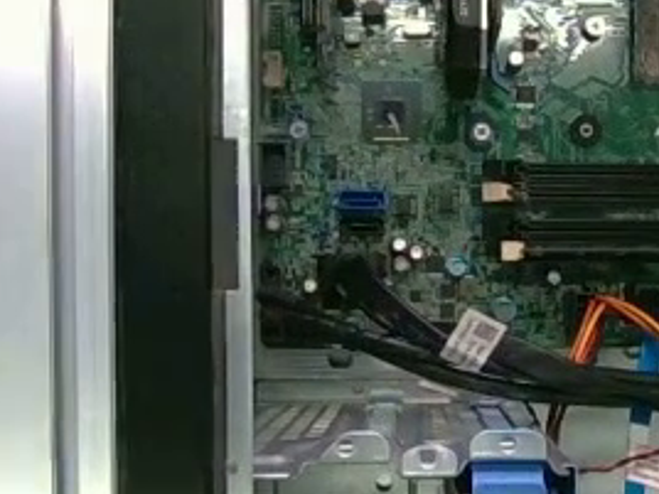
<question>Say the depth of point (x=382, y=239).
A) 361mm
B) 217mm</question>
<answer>A</answer>
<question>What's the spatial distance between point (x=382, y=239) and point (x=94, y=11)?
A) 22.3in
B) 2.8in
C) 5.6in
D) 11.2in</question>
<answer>C</answer>
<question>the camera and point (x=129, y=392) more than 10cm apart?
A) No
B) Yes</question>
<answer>B</answer>
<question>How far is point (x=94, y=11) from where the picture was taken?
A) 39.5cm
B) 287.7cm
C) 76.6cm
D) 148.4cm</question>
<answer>A</answer>
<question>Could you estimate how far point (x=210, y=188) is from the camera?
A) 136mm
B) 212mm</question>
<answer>B</answer>
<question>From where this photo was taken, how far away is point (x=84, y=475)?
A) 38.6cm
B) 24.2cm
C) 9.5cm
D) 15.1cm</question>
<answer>A</answer>
